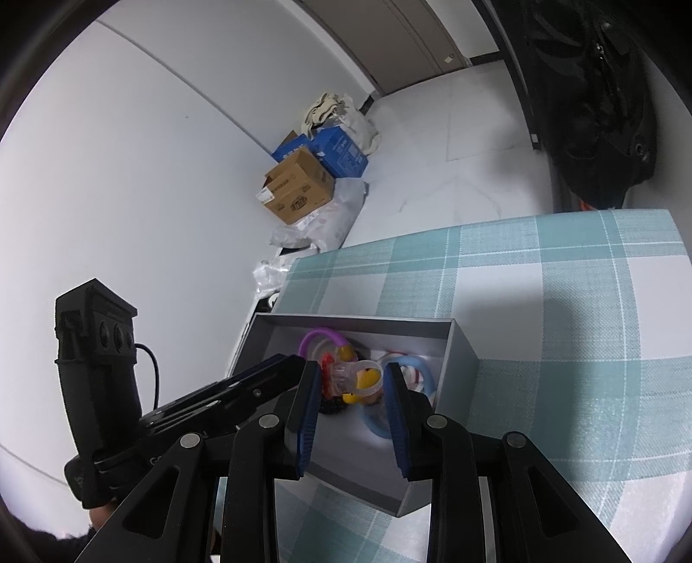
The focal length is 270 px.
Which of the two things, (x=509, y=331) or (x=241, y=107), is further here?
(x=241, y=107)

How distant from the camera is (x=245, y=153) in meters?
1.041

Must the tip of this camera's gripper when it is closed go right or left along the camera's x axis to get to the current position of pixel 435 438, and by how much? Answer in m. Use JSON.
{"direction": "right", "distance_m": 0.024}

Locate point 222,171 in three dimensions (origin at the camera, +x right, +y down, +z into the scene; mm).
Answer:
(-564, -558, 958)

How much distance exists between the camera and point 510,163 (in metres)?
0.733

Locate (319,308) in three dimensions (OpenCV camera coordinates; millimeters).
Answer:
(-35, 8, 284)

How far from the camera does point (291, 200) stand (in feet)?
3.404

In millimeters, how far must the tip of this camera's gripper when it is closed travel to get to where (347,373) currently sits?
49

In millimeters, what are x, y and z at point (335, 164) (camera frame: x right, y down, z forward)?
(-78, -625, 1119)

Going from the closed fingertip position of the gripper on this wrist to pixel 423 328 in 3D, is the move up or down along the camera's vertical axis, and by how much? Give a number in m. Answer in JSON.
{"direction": "up", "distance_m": 0.021}

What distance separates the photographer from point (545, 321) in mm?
141

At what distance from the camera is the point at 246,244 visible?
107.9 centimetres

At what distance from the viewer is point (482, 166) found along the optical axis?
810 mm

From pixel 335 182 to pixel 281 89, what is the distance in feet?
2.587

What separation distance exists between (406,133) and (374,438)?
4.985ft

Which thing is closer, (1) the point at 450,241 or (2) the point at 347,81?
(1) the point at 450,241

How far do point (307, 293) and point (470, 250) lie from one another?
0.610ft

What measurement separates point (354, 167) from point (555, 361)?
1.293 metres

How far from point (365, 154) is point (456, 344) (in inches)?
57.67

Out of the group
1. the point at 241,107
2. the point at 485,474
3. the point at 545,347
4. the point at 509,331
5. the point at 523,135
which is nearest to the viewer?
the point at 485,474

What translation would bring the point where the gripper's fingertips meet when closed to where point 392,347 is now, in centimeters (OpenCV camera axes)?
(2.7, -0.3, 5.8)

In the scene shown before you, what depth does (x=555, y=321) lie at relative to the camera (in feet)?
0.446

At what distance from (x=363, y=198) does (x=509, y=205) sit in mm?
659

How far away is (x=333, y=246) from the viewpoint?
1.016 meters

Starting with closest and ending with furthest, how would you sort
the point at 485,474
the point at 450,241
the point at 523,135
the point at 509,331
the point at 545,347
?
the point at 485,474, the point at 545,347, the point at 509,331, the point at 450,241, the point at 523,135

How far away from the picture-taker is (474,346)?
16.7 cm

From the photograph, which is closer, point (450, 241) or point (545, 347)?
point (545, 347)
